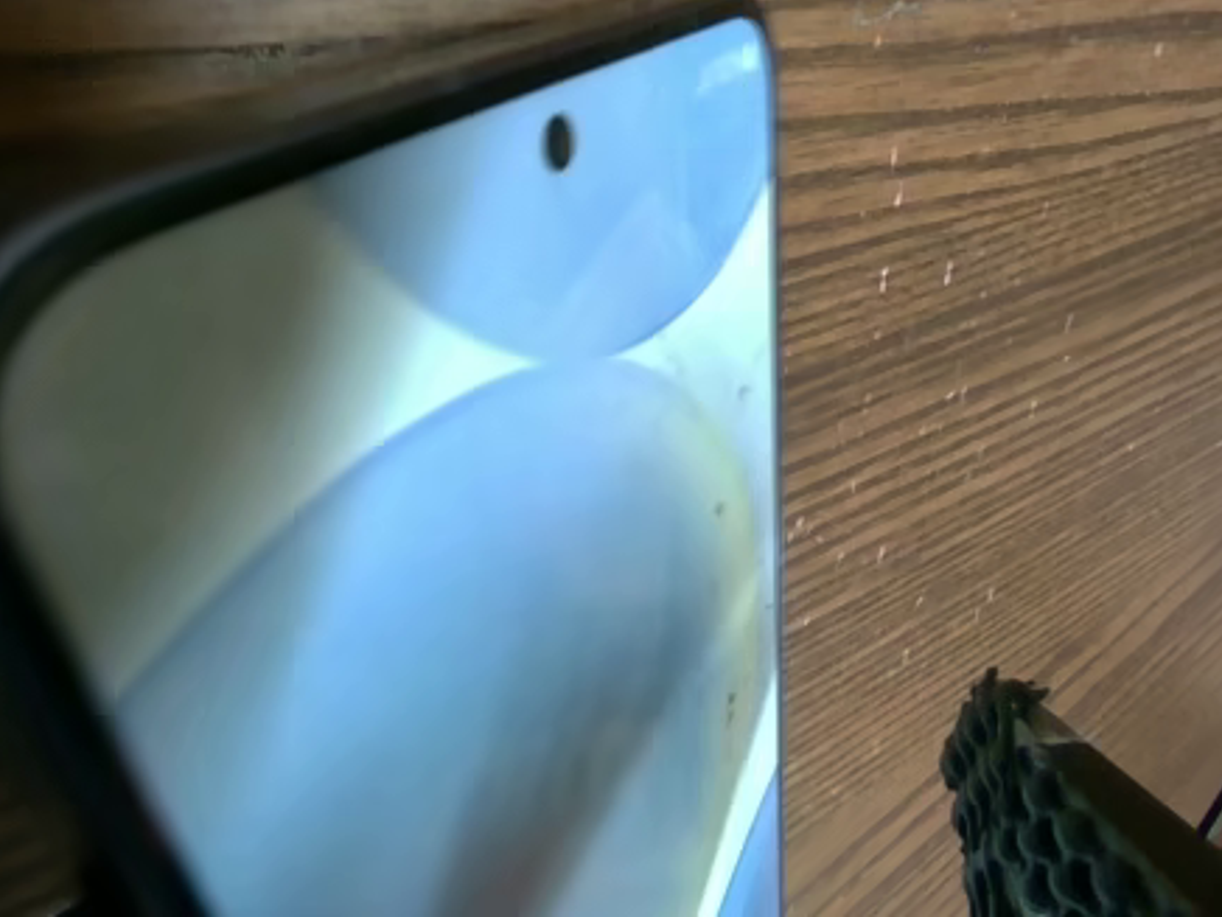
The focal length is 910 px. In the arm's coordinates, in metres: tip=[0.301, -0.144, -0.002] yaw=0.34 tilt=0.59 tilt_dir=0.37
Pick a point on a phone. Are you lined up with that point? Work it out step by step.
Phone: at (357, 436)
Going straight down, the gripper lands at: (624, 710)
Offset right in the image ≈ -0.023 m
Offset up in the image ≈ 0.040 m
Image right, in the arm's axes = (cos(yaw), sin(yaw)) = (cos(0.34), sin(0.34)) = (0.943, 0.333)
Image up, in the arm's axes = (-sin(yaw), cos(yaw)) = (-0.333, 0.943)
Move = offset right · image right + offset up · image up = -0.023 · (0.943, 0.333) + 0.040 · (-0.333, 0.943) = (-0.035, 0.030) m
New position = tip + move = (0.301, -0.144) + (-0.035, 0.030) = (0.266, -0.114) m
Length of the move = √((-0.035)² + 0.030²) = 0.046 m
Lined up (within 0.02 m)? 0.046 ≥ 0.02, so no
